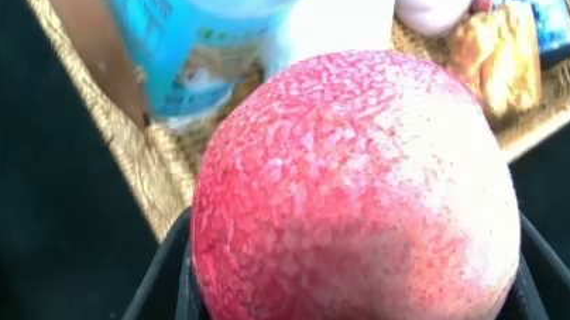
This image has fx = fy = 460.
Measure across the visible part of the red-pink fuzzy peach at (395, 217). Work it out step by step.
Actual size ≈ 6.2 cm
Opposite edges: (200, 291), (510, 174)
Apparent size = √((510 − 200)² + (291 − 174)²) = 331 px
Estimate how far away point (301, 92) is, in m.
0.085
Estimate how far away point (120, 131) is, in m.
0.216
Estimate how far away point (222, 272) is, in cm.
8.1
